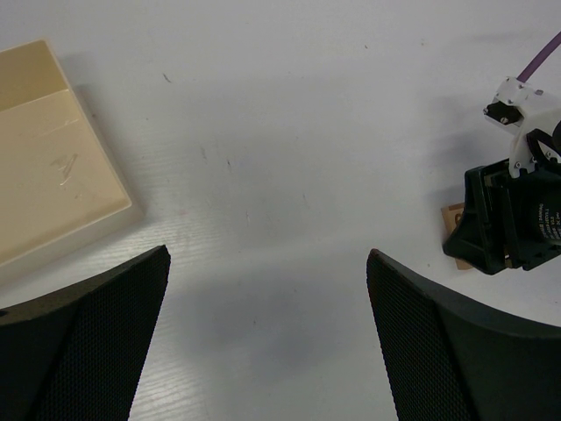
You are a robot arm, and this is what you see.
Q1. do i go right to grab the pale tan board at 452,212? Yes or no?
A1. yes

Q2. Tool tip moves 40 centimeters along its heading. Still short of the pale tan board at 452,212 afterwards? Yes or no?
A2. no

